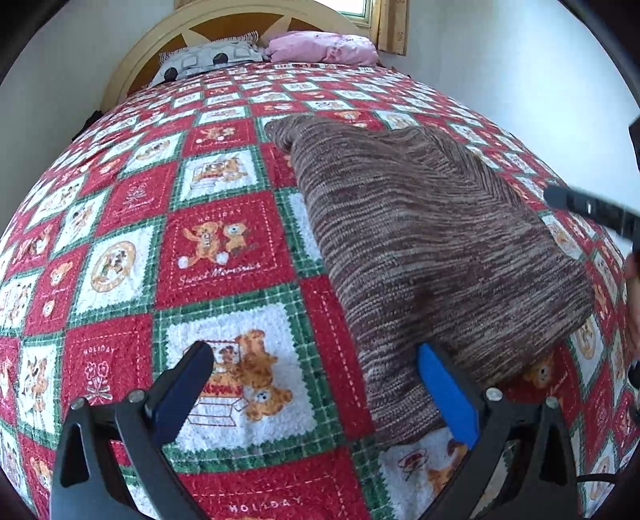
distant one of the knit garment seen at 419,239, the surface at 312,453: knit garment seen at 419,239
measured distance the quilt seen at 224,247 to the surface at 405,140 (inches): 7.9
nearer to lens (the surface at 435,293 / the quilt seen at 224,247): surface at 435,293
distance between the knit garment seen at 419,239 and the surface at 435,293 (inches): 1.1
3D dist the surface at 258,302 to the surface at 319,71 (inches): 35.1
further back: the surface at 319,71 or the surface at 136,153: surface at 319,71
